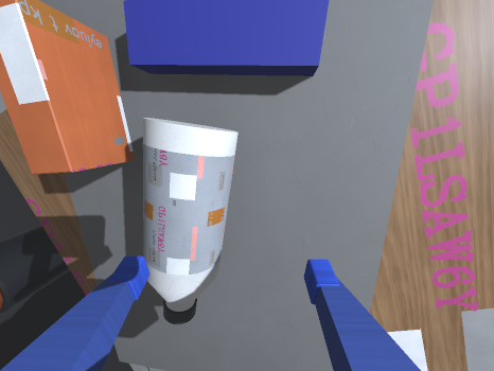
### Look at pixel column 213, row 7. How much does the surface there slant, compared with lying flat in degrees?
0°

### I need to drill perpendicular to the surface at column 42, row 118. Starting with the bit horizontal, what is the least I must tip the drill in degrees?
90°

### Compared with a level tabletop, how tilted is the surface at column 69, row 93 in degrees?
90°

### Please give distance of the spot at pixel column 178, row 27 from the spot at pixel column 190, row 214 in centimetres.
11.7 cm

